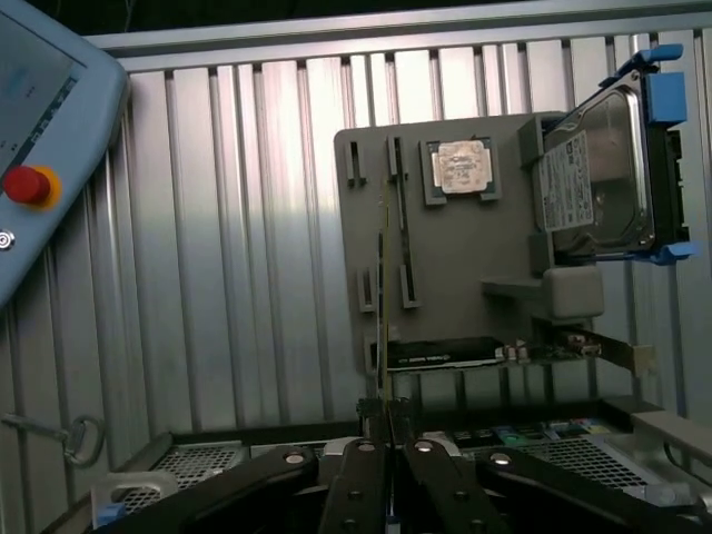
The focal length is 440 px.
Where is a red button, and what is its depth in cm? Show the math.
Location: (26, 184)
Edge pixels: (25, 202), (29, 167)
Apparent size = √((29 - 25)² + (202 - 167)²) = 35 px
Real size ≈ 2.8 cm
Depth = focal length × real size / apparent size = 440 × 2.8 / 35 = 35.2 cm
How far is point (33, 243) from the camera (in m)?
0.351
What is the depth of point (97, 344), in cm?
39.1
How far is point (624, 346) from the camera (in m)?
0.274
